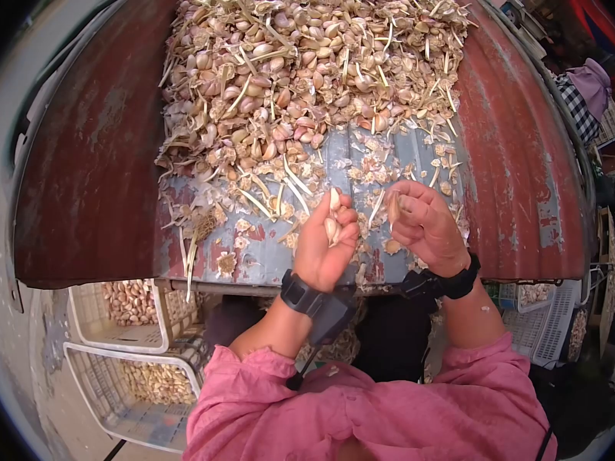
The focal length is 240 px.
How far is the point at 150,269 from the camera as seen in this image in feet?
1.050

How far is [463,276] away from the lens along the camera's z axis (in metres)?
0.236

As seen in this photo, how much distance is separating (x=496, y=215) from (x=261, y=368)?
1.446ft

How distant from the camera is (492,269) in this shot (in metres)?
0.317

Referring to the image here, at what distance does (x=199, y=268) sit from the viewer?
0.342 metres

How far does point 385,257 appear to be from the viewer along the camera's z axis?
37.2 cm

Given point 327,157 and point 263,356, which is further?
point 327,157

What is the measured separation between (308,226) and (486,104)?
16.64 inches

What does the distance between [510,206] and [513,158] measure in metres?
0.083

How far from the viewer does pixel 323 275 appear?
27.7cm

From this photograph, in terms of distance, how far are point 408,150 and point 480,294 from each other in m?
0.307

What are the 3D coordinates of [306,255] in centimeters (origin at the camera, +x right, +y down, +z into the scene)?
(-0.1, 2.9, 27.8)

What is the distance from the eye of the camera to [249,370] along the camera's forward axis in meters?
0.248

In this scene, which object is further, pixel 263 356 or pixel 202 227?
pixel 202 227

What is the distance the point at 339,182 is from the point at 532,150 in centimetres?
34.0

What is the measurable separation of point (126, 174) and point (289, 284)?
10.80 inches

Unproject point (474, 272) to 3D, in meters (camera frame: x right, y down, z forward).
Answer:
(0.203, 0.052, 0.233)

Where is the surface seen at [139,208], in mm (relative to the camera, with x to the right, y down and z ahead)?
(-260, -33, 297)

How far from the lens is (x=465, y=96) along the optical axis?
369 mm

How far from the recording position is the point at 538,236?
221mm

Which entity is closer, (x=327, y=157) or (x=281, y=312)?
(x=281, y=312)
